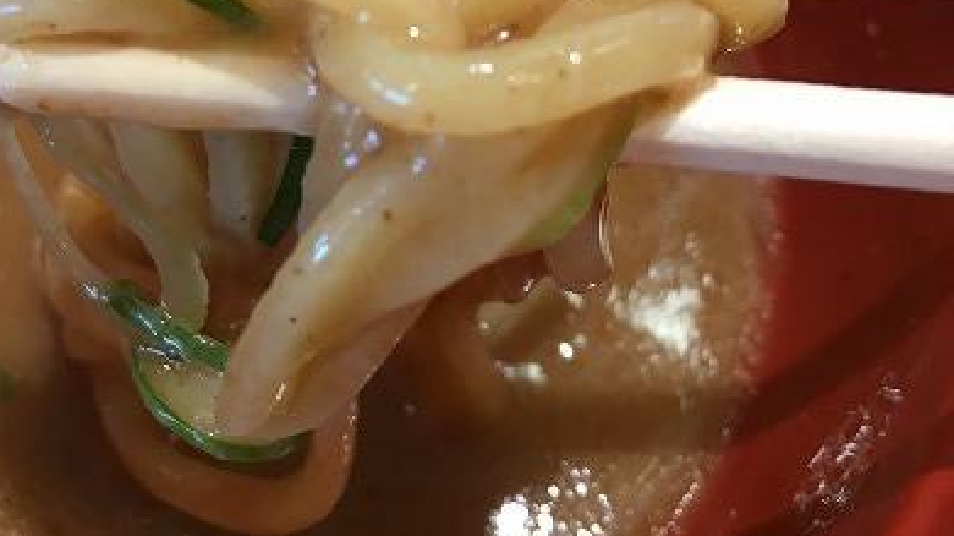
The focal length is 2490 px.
In terms of distance to the camera, between the noodle bundle held by chopsticks @ <399, 79> and the green onion slice @ <184, 380> the larger belongs to the green onion slice.
The length of the green onion slice @ <184, 380> is about 0.8in.
